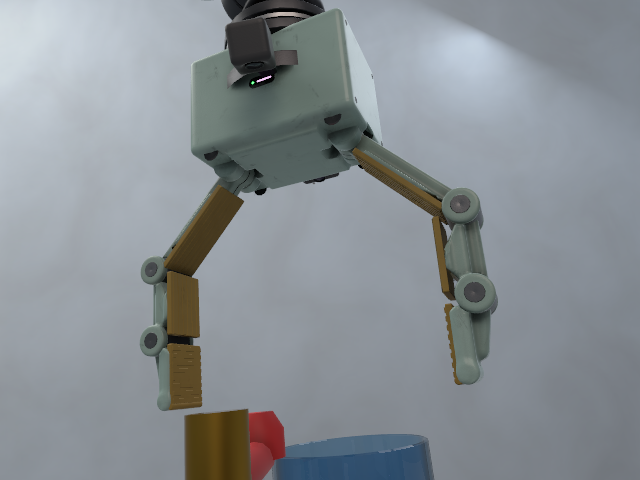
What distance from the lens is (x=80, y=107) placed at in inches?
64.14

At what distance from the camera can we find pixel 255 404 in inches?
53.92

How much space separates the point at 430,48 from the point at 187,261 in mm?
1717

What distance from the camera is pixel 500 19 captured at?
1868 mm

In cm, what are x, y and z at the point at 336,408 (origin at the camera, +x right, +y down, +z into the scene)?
(4.8, 49.3, 138.0)

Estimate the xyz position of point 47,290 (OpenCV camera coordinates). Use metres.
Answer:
(-0.827, 0.153, 1.431)

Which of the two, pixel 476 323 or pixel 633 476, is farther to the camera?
pixel 633 476

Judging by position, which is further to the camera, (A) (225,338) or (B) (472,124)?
(B) (472,124)

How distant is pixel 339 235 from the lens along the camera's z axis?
1.55 m

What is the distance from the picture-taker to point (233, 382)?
4.542 feet

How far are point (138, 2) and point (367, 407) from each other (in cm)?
166.4

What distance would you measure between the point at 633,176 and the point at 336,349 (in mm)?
1235

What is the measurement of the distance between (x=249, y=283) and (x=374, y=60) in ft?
3.15

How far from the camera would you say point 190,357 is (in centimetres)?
32.7

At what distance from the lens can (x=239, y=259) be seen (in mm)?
1500

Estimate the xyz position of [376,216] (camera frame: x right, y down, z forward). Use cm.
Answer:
(18.9, -7.9, 157.5)

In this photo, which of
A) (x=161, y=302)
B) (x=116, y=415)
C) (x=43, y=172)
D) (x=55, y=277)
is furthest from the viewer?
(x=43, y=172)

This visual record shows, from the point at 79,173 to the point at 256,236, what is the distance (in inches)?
24.55

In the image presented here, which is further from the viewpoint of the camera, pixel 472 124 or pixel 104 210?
pixel 472 124

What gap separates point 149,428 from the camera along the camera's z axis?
133.2 cm

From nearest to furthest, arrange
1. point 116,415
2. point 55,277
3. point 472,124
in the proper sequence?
point 116,415 → point 55,277 → point 472,124

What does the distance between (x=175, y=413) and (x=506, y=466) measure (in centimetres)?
96.5

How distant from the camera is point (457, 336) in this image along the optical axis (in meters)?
0.25
